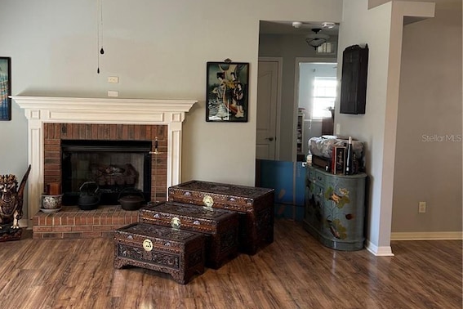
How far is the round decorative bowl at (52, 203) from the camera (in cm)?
464.5
